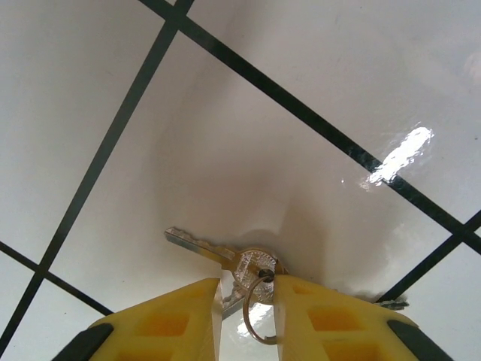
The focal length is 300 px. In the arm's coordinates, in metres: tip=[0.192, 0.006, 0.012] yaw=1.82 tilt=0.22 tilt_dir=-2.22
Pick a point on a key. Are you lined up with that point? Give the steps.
Key: pixel (204, 247)
Spot straight below the gripper: (248, 284)
Offset right in the picture ≈ -0.015 m
Offset up in the picture ≈ 0.012 m
Picture right, in the arm's axes = (cos(yaw), sin(yaw)) = (cos(1.82), sin(1.82)) = (-0.247, 0.969)
Picture up, in the arm's axes = (-sin(yaw), cos(yaw)) = (-0.969, -0.247)
Move = offset right · picture right + offset up · picture up = -0.015 · (-0.247, 0.969) + 0.012 · (-0.969, -0.247) = (-0.008, -0.017) m
Goal = tip + move = (0.192, 0.006) + (-0.008, -0.017) = (0.184, -0.011) m
Distance to move = √((-0.008)² + (-0.017)²) = 0.019 m
Lined up (within 0.02 m)? 0.019 < 0.02, so yes
